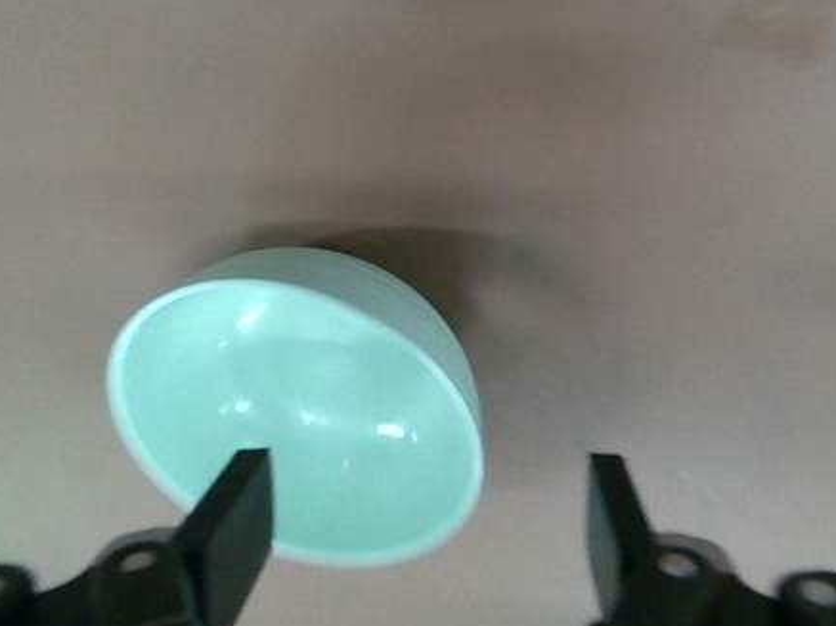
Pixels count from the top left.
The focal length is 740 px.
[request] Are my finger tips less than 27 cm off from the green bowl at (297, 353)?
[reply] Yep
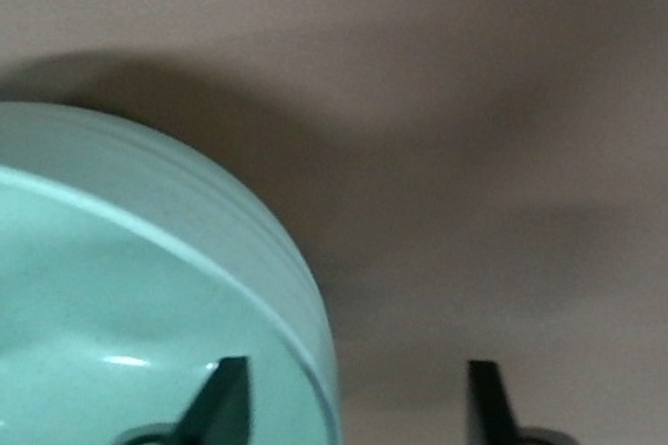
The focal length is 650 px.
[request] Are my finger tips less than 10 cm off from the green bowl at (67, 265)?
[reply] Yep
